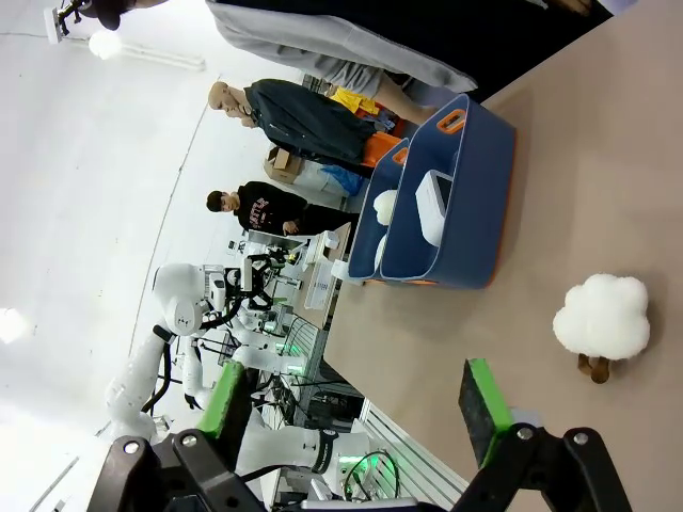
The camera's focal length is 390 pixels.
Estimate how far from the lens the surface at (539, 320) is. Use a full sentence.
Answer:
The surface at (539, 320) is at a depth of 15 in.
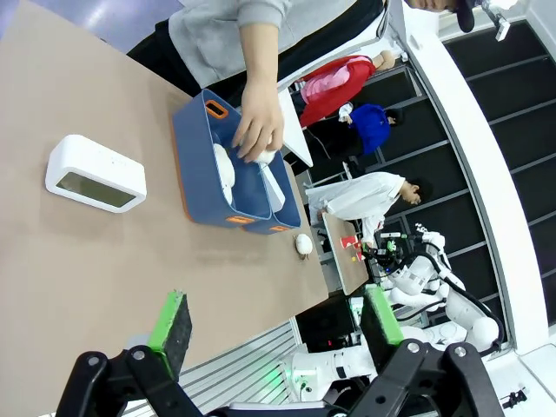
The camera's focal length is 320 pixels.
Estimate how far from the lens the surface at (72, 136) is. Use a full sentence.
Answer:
The surface at (72, 136) is at a depth of 12 in.
